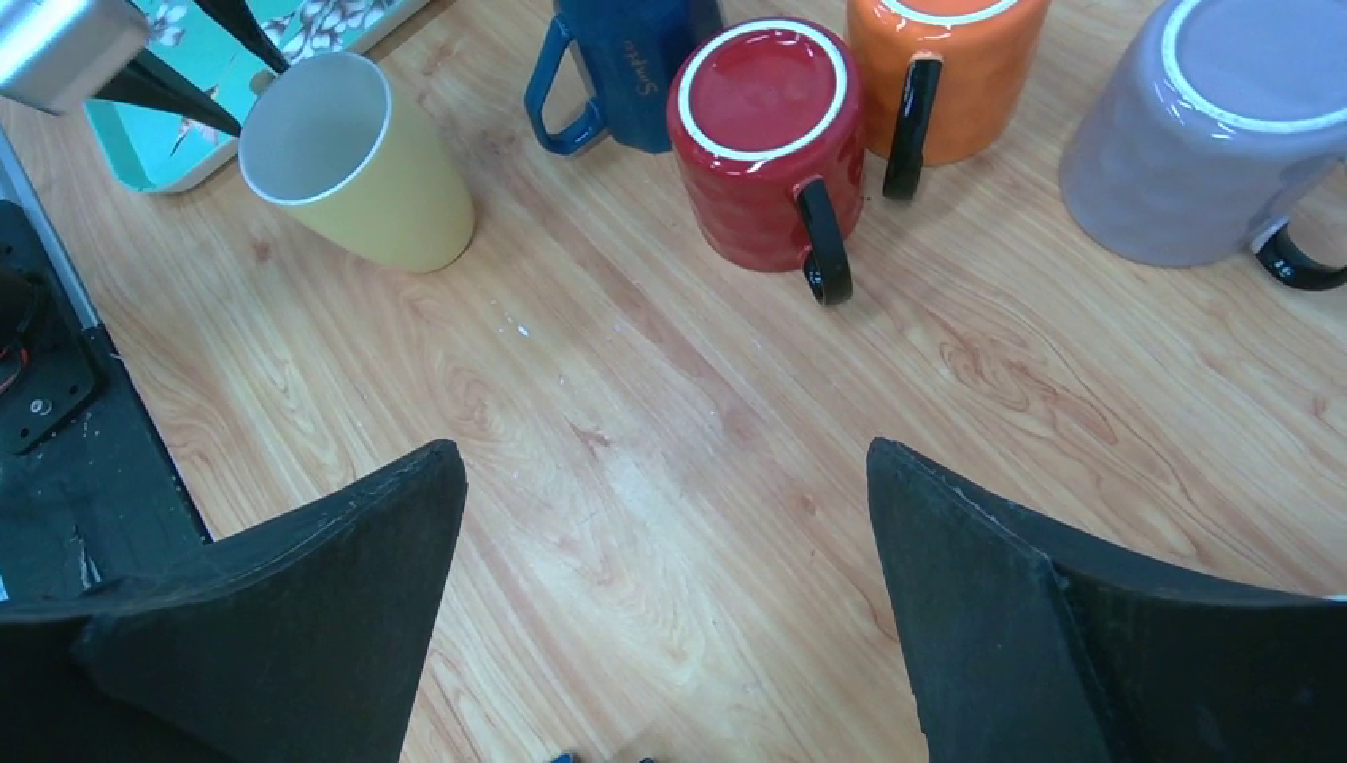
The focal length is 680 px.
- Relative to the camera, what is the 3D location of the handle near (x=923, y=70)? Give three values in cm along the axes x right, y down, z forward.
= (10.5, -12.5, 27.7)
